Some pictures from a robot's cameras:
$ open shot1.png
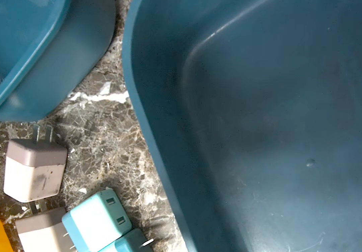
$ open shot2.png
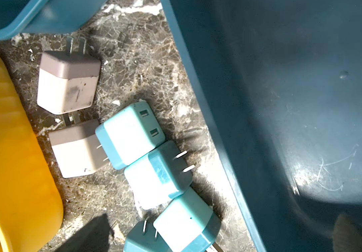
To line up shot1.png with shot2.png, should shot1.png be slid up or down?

up

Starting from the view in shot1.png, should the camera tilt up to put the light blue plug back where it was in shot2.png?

no

